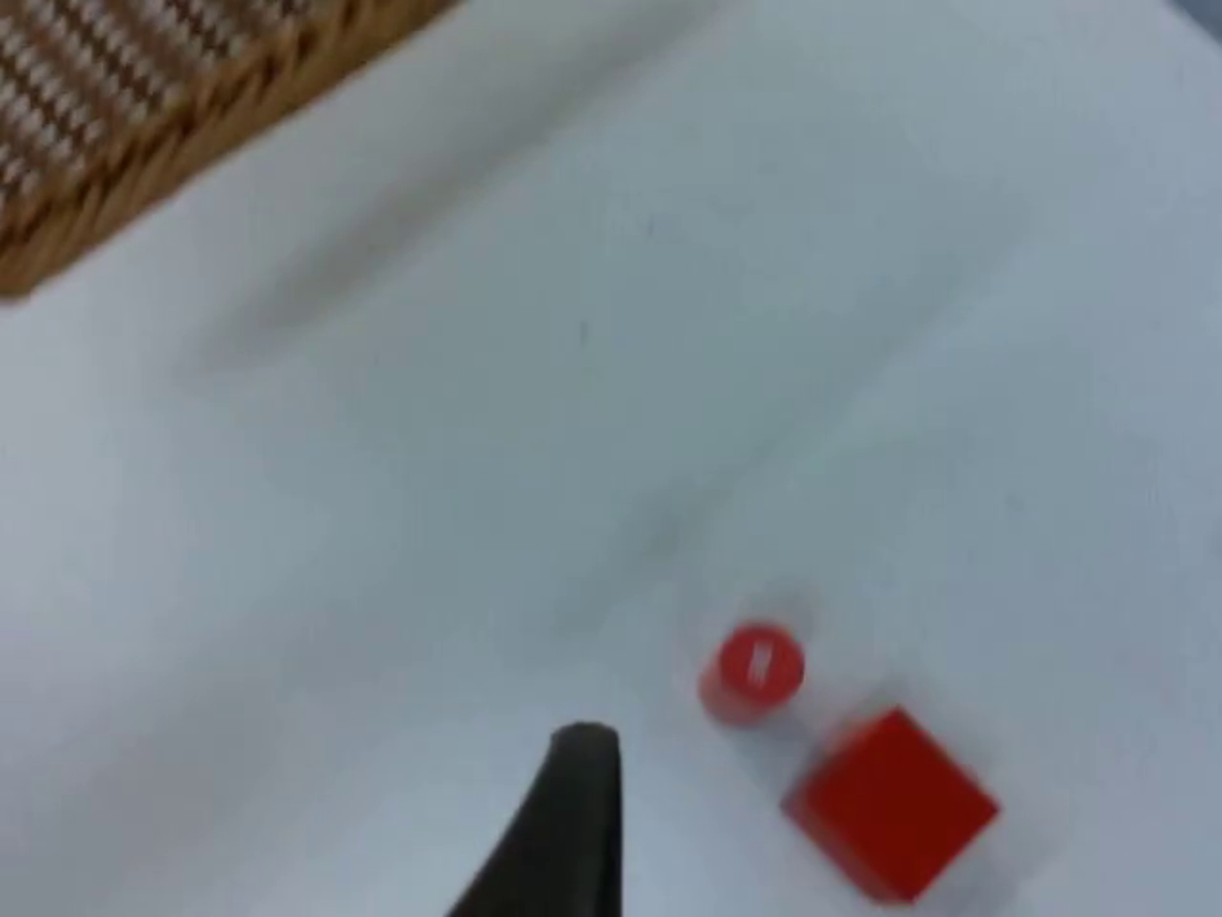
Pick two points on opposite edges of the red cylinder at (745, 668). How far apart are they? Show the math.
Physical size ~ 2.8 cm
Opposite edges: (722, 645), (782, 705)
Size in the image = sqrt((782 - 722)**2 + (705 - 645)**2) = 85 px
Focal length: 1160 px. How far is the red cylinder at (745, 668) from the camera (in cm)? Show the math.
Depth = focal length * physical size / size in the image = 1160 * 2.8 / 85 = 38.2 cm
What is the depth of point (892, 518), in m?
0.47
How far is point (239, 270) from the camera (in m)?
0.49
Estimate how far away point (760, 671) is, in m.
0.39
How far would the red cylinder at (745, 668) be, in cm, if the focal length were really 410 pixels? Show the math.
Depth = focal length * physical size / size in the image = 410 * 2.8 / 85 = 13.5 cm
